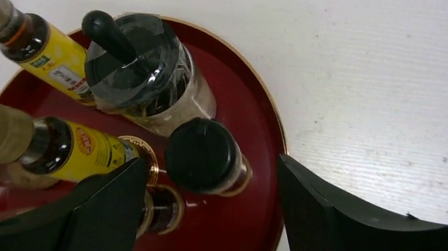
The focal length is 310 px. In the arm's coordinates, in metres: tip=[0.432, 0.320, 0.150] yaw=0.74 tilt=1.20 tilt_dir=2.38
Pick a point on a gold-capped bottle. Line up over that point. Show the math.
Gold-capped bottle: pixel (29, 40)
Where the gripper would land: (215, 167)
Error right in the picture: about -0.123 m
Error up in the picture: about 0.089 m
Picture right, in the arm's axes = (cos(yaw), sin(yaw)) = (cos(0.74), sin(0.74)) = (0.738, 0.674)
Picture up, in the arm's axes = (-sin(yaw), cos(yaw)) = (-0.674, 0.738)
Move = error right * picture right + error up * picture up = -0.123 * (0.738, 0.674) + 0.089 * (-0.674, 0.738) = (-0.151, -0.017) m
New position = tip + move = (0.432, 0.320) + (-0.151, -0.017) = (0.281, 0.303) m
Length of the move = sqrt((-0.151)^2 + (-0.017)^2) = 0.152 m
Lined up before the move (within 0.02 m)? 0.152 >= 0.02, so no
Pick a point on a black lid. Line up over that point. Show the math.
Black lid: pixel (201, 151)
Where the gripper would land: (215, 167)
Error right in the picture: about -0.008 m
Error up in the picture: about 0.010 m
Picture right, in the arm's axes = (cos(yaw), sin(yaw)) = (cos(0.74), sin(0.74)) = (0.738, 0.674)
Picture up, in the arm's axes = (-sin(yaw), cos(yaw)) = (-0.674, 0.738)
Move = error right * picture right + error up * picture up = -0.008 * (0.738, 0.674) + 0.010 * (-0.674, 0.738) = (-0.013, 0.002) m
New position = tip + move = (0.432, 0.320) + (-0.013, 0.002) = (0.419, 0.322) m
Length of the move = sqrt((-0.013)^2 + 0.002^2) = 0.013 m
Lined up before the move (within 0.02 m)? 0.013 < 0.02, so yes
